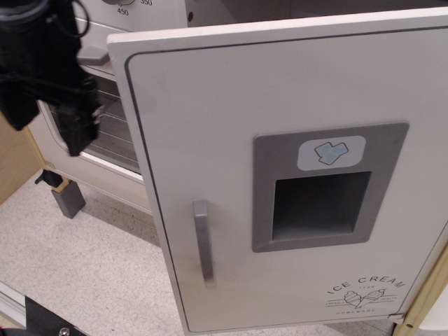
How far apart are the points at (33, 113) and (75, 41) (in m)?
0.080
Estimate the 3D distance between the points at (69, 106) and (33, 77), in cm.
2.8
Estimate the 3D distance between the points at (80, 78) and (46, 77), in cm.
2.1
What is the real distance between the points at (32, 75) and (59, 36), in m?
0.031
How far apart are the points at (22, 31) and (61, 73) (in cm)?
3.5
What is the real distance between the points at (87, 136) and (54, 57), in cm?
6.2
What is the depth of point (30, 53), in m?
0.256
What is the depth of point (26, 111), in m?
0.328
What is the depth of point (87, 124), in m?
0.309
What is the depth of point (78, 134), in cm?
29.0
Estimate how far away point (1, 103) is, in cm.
30.5
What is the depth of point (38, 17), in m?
0.251
